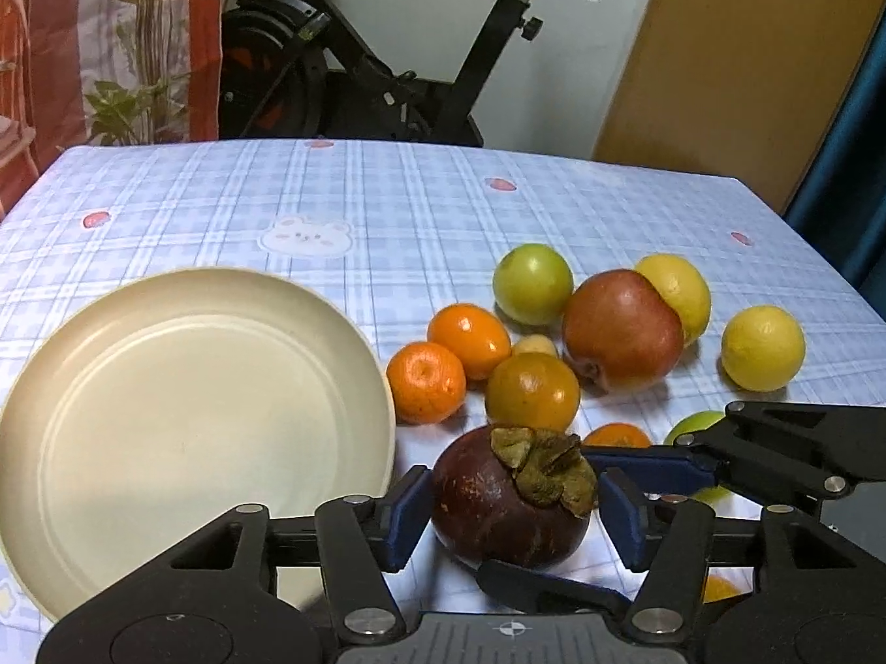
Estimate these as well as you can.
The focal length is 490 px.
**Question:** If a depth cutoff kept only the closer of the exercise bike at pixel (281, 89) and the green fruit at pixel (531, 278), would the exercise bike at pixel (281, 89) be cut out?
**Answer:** yes

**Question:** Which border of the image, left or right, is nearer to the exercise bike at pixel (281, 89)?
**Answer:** left

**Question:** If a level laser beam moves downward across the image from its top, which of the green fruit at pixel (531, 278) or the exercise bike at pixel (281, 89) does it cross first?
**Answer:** the exercise bike

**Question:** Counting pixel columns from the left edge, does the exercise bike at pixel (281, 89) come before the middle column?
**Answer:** yes

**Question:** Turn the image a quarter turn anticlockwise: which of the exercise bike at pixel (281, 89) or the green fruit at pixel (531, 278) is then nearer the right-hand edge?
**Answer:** the green fruit

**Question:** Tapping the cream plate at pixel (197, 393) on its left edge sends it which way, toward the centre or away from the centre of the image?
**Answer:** toward the centre

